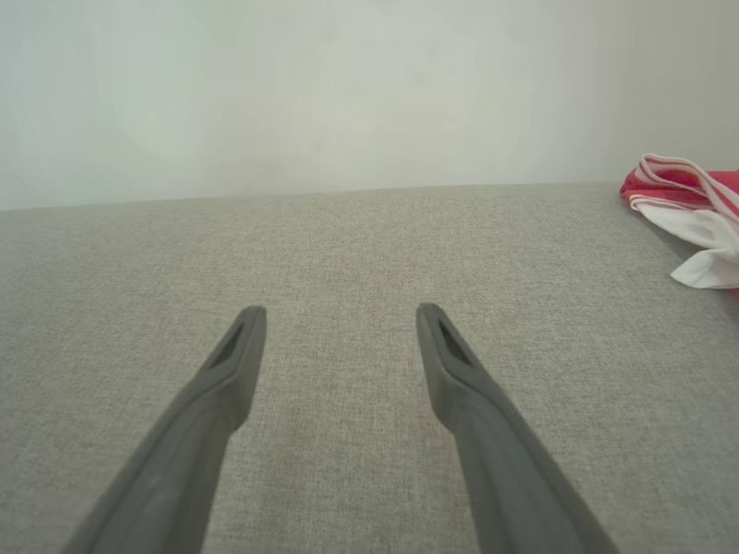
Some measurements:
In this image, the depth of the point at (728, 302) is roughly 18 cm.
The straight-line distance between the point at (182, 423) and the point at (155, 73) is 51 cm.
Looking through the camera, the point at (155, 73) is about 44 cm away.
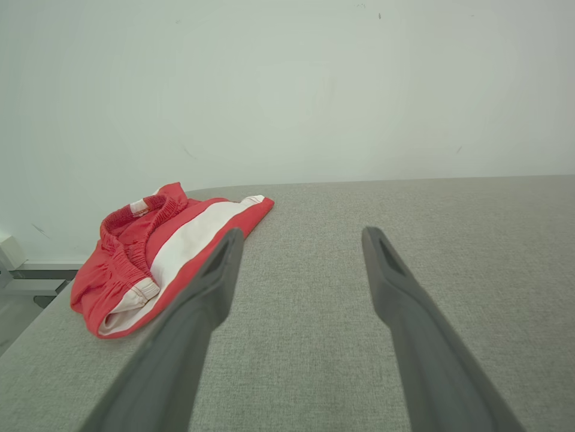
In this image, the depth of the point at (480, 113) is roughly 55 cm.
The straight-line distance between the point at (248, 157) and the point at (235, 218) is 31 cm.
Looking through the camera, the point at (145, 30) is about 54 cm away.
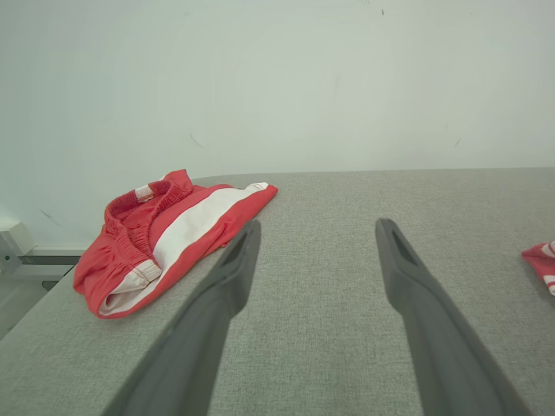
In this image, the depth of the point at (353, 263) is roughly 25 cm.
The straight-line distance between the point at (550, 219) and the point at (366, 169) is 38 cm.
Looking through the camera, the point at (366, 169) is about 61 cm away.
